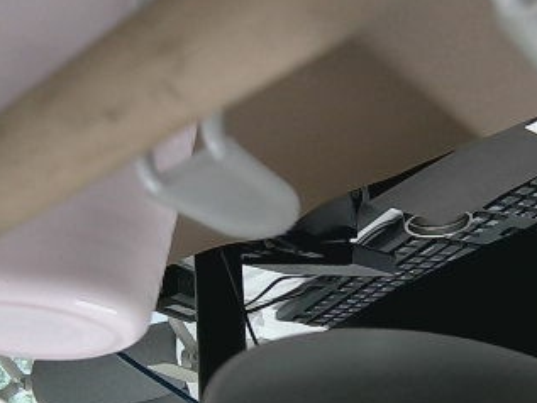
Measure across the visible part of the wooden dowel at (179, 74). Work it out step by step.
Physical size ≈ 1.2 cm
Endpoints: (142, 10), (203, 116)
Apparent size = √((203 - 142)² + (116 - 10)²) = 122 px
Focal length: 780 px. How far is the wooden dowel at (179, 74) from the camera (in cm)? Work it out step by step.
Depth = focal length × physical size / apparent size = 780 × 1.2 / 122 = 7.7 cm
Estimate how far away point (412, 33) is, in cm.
34.6
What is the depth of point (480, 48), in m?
0.36
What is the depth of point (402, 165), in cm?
45.3
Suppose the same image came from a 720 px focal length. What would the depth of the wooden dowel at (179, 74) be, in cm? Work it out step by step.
Depth = focal length × physical size / apparent size = 720 × 1.2 / 122 = 7.1 cm
